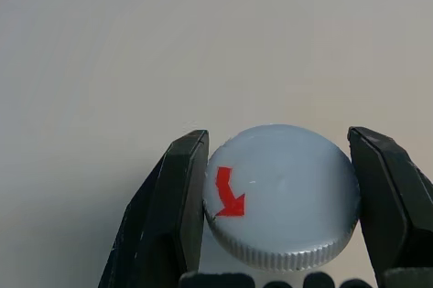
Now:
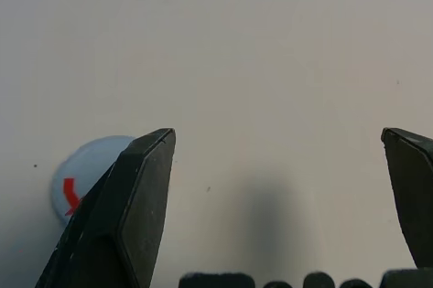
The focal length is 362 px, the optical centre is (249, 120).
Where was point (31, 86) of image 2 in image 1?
[176, 128]
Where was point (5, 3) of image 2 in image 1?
[157, 37]
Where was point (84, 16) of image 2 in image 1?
[230, 54]
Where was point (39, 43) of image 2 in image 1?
[186, 81]
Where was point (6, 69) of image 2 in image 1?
[154, 108]
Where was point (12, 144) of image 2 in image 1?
hidden
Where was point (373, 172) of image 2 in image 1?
out of view
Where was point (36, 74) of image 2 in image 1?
[181, 115]
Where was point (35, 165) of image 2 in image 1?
hidden
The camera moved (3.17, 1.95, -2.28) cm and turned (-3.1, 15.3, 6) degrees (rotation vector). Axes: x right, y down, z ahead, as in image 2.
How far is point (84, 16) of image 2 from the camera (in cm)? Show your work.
Same point in image 1: (230, 54)
Lens distortion: small
Corrected for the turn = (230, 54) rotated by (3.1, -15.3, -6) degrees = (120, 37)
Shift in x = 120 − 84 = 36 px
Pixels from centre = 120 − 249 = -129 px
Depth = (focal length × move right − pixels from centre × move ahead) ÷ shift = (362 × 3.17 − (-129) × (-2.28)) ÷ 36 = (1147.54 − 294.12) ÷ 36 = 853.42 ÷ 36 = 23.7 cm
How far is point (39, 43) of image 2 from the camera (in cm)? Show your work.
Same point in image 1: (186, 81)
Lens distortion: small
Corrected for the turn = (186, 81) rotated by (3.1, -15.3, -6) degrees = (73, 69)
Shift in x = 73 − 39 = 34 px
Pixels from centre = 73 − 249 = -176 px
Depth = (focal length × move right − pixels from centre × move ahead) ÷ shift = (362 × 3.17 − (-176) × (-2.28)) ÷ 34 = (1147.54 − 401.28) ÷ 34 = 746.26 ÷ 34 = 21.9 cm
